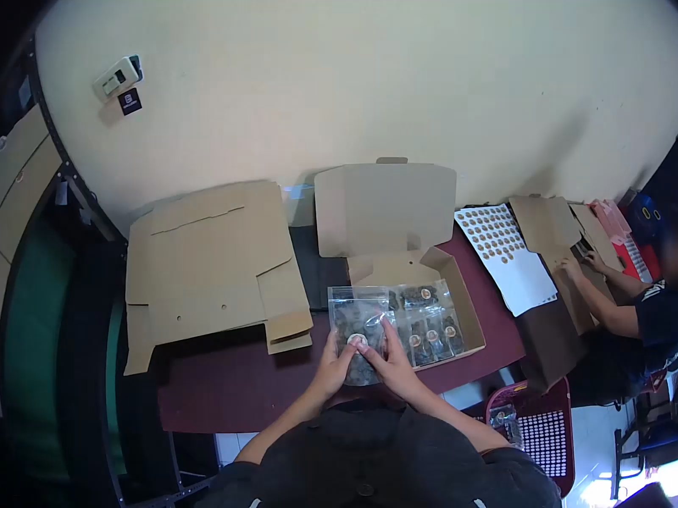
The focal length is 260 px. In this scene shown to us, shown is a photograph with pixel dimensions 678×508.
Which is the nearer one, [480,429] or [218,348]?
[480,429]

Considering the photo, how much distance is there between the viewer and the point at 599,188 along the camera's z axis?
1.097 m

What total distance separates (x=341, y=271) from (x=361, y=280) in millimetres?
67

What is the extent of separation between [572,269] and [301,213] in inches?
40.70

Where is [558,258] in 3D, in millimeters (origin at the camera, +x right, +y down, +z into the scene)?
(1042, 17, 916)

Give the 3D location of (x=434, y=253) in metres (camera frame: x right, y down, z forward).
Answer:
(0.306, -0.003, 0.798)

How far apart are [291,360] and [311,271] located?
0.895 feet

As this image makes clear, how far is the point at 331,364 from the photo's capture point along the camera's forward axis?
0.393m

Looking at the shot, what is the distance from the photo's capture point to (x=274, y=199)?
0.668 m

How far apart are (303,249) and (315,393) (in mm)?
496

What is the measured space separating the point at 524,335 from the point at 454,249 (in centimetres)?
41.4

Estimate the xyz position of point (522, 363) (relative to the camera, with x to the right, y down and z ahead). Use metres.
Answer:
(0.636, 0.390, 0.686)

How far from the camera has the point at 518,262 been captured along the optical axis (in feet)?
2.777

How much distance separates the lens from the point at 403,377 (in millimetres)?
368

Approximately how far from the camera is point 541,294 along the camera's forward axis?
76.8 cm

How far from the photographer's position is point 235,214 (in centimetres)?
64.3

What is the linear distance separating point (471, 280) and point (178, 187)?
0.980 m

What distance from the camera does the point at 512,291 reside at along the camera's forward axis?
0.767 metres

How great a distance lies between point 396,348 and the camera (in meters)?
0.397
